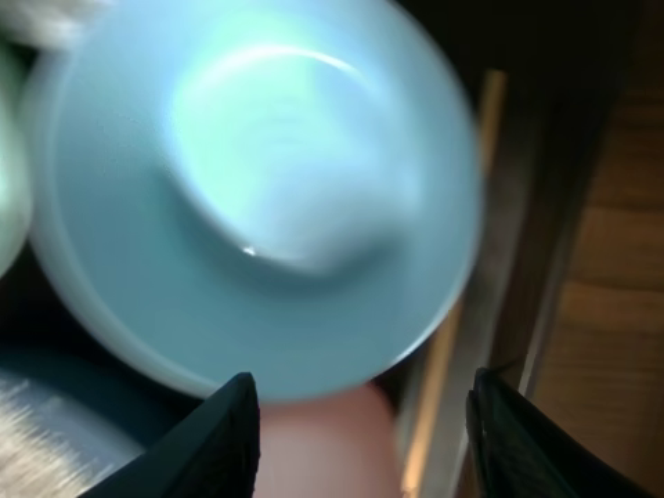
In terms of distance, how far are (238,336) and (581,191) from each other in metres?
0.128

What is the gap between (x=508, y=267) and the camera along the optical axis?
0.161 metres

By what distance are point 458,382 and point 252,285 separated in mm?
89

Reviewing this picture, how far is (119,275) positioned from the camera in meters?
0.143

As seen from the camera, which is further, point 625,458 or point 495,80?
point 625,458

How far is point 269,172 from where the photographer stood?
16.2 cm

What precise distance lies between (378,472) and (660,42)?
19.2 cm

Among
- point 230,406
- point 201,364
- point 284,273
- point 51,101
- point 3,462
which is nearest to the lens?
point 230,406

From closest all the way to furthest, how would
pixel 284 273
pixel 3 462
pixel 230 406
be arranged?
pixel 230 406 → pixel 284 273 → pixel 3 462

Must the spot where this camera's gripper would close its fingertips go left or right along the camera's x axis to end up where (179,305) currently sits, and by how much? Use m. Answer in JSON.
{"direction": "left", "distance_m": 0.056}

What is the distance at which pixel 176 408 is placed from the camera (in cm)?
19.4

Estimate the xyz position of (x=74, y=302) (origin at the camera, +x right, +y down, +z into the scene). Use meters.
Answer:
(-0.108, 0.022, 0.193)

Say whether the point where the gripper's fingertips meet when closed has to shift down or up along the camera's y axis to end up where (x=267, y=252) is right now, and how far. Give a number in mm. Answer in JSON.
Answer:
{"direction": "up", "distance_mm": 33}

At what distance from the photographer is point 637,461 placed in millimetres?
177

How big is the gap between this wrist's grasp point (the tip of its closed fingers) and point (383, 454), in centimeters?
11.2

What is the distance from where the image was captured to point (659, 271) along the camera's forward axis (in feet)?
0.507

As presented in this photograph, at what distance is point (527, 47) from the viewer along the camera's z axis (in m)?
0.141

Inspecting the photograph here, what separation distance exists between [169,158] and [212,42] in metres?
0.042

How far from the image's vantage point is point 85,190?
0.135 m

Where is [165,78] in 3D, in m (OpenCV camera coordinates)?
(-0.054, -0.056, 0.149)

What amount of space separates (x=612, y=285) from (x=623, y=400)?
0.162ft

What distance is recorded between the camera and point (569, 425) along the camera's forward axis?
0.177m

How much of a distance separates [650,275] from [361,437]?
13.0 centimetres

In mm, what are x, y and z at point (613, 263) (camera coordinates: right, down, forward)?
(102, 5, 156)

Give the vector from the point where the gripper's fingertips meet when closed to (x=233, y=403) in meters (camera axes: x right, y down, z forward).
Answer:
(-0.022, -0.007, -0.015)

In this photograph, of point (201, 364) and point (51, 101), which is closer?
point (51, 101)

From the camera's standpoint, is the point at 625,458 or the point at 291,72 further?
the point at 625,458
